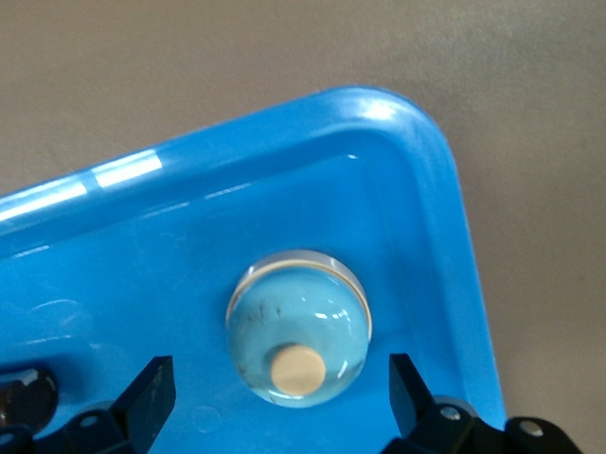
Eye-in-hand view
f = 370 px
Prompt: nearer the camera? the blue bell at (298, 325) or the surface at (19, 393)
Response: That's the blue bell at (298, 325).

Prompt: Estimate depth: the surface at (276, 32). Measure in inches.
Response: Its depth is about 5.8 inches.

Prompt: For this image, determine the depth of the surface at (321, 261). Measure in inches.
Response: Around 6.2 inches.

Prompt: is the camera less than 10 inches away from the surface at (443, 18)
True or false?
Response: True.

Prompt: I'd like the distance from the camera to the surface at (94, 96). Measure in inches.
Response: Around 6.1 inches.

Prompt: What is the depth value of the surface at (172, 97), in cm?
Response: 15.4 centimeters, roughly.

